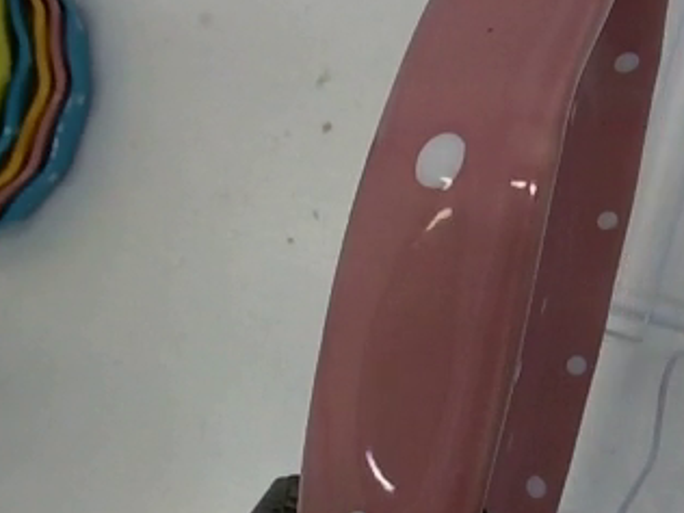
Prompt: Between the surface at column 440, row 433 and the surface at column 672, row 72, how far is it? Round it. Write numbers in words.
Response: Thirty-six centimetres.

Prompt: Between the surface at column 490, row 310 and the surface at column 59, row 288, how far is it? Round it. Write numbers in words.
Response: Forty-nine centimetres.

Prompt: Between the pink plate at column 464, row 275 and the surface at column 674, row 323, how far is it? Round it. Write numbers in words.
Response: Thirty-two centimetres.

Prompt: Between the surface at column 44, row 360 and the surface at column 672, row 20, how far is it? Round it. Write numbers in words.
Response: Forty-one centimetres.

